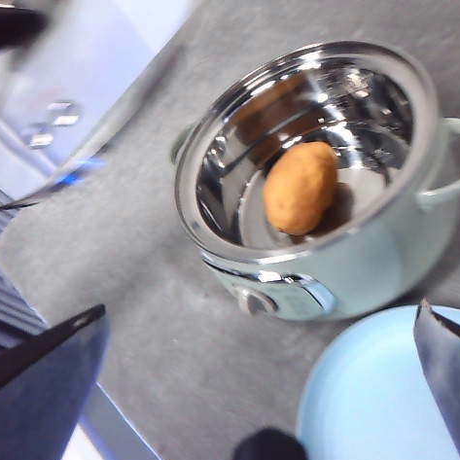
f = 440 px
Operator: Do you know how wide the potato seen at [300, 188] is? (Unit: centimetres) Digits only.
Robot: 7
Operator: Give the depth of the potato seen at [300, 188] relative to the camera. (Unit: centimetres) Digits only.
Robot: 39
